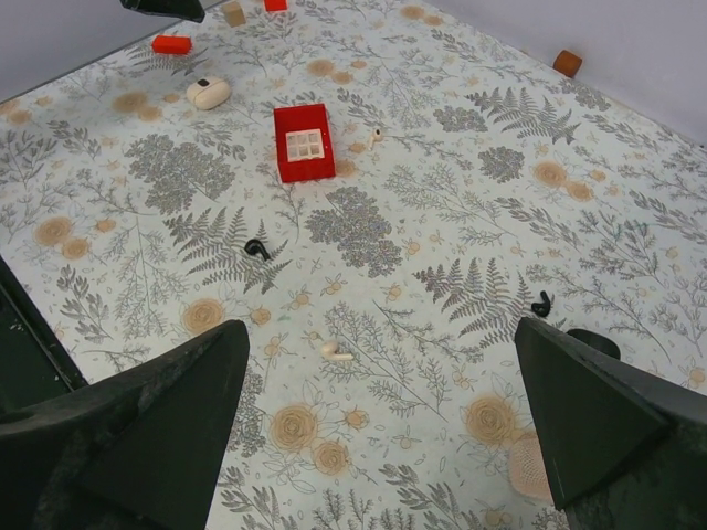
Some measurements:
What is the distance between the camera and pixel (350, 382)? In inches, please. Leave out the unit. 17.2
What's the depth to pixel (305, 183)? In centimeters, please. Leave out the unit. 57.3
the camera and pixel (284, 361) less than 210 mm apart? nope
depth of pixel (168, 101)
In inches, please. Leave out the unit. 26.3
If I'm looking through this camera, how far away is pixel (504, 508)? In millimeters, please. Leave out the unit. 373
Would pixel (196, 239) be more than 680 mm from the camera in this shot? nope
